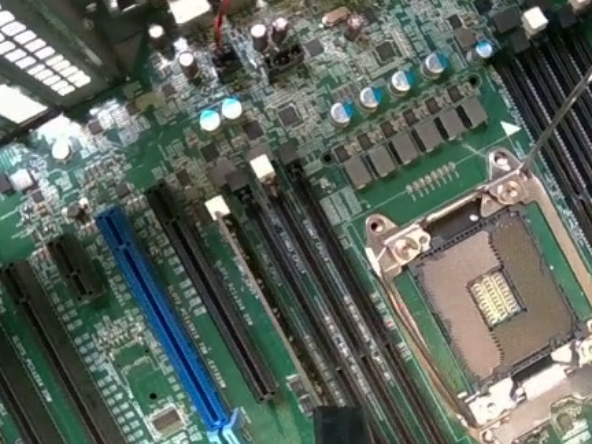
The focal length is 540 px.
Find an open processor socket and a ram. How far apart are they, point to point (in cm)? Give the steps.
Open processor socket: pixel (499, 300), depth ≈ 21.3 cm
Ram: pixel (261, 291), depth ≈ 20.5 cm
Difference in the image plane ≈ 9.4 cm
Depth difference = 21.3 - 20.5 = 0.8 cm
Straight-line distance = √(difference in the image plane² + depth difference²) = √(9.4² + 0.8²) = 9.4 cm
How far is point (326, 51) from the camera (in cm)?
21.2
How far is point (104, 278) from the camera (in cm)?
20.7
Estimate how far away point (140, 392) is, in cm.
20.6
